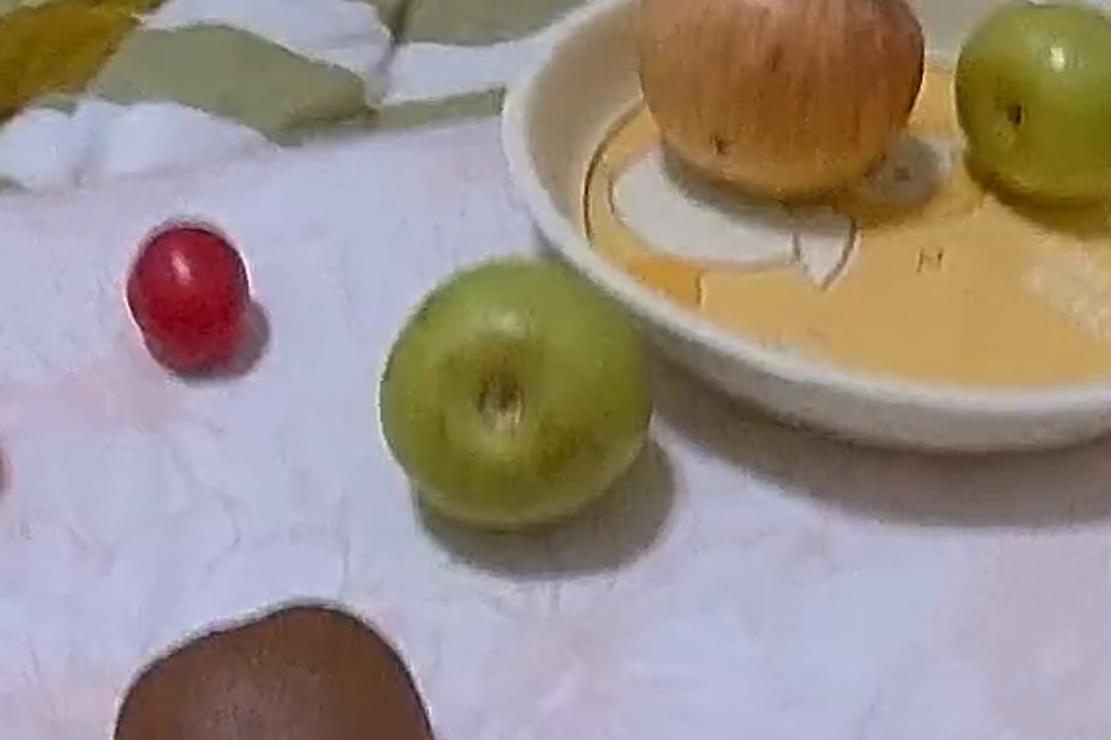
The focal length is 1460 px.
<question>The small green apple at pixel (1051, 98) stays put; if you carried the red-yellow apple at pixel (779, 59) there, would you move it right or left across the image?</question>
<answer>Right</answer>
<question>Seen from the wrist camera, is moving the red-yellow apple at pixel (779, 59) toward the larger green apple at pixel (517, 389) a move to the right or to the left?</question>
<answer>Left</answer>
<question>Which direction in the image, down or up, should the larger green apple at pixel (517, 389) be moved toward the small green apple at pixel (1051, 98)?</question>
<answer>Up</answer>
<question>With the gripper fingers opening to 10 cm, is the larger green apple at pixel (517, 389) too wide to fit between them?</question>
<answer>No</answer>
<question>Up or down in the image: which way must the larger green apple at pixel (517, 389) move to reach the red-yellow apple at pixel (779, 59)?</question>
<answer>Up</answer>
